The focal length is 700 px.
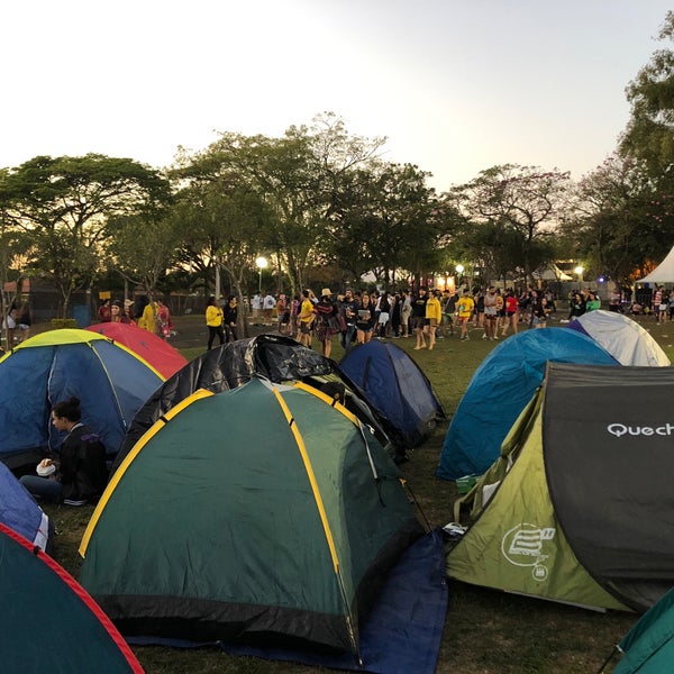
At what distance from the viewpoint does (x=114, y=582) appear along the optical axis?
4.30m

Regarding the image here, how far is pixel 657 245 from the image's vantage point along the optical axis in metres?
45.9

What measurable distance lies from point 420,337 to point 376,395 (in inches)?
437

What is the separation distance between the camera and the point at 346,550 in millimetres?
4203

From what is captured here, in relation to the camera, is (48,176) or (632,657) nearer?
(632,657)

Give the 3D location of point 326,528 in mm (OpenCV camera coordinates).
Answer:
(-64, 1140, 4164)

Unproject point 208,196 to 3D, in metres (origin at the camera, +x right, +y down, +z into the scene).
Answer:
(-5.37, -5.89, 29.22)

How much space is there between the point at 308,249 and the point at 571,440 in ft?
108

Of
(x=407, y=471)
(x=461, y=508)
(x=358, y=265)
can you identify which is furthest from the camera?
(x=358, y=265)

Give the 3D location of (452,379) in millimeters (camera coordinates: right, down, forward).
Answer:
(2233, 817, 13562)

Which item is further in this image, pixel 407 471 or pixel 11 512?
pixel 407 471

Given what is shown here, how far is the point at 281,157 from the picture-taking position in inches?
1385

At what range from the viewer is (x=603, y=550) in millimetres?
4289

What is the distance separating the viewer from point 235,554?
4.21 meters

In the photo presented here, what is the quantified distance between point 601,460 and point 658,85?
1192 inches

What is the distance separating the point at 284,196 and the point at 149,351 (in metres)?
28.3

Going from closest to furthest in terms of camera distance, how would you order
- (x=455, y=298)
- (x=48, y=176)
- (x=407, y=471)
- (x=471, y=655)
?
1. (x=471, y=655)
2. (x=407, y=471)
3. (x=455, y=298)
4. (x=48, y=176)

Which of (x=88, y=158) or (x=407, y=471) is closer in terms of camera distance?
(x=407, y=471)

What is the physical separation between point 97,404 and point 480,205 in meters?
41.6

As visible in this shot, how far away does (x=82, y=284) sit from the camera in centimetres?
4209

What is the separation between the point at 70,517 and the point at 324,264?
3880cm

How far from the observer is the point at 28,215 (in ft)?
112

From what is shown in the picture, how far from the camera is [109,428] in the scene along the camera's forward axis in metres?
7.24
